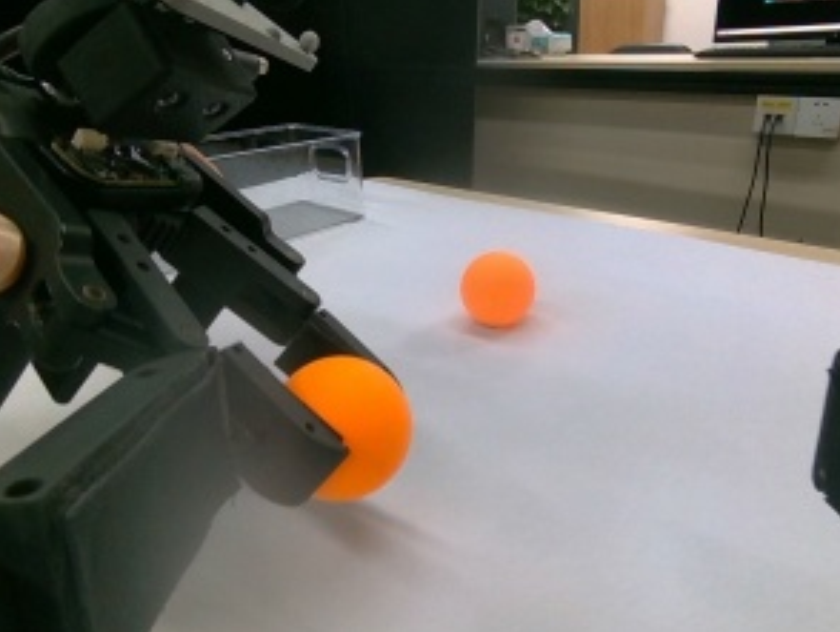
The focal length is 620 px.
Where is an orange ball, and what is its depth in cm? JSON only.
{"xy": [341, 384], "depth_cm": 16.4}
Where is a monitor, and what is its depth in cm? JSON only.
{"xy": [767, 12], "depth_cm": 161.5}
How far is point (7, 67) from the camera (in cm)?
16.7
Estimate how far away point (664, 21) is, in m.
2.02
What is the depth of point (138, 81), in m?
0.16
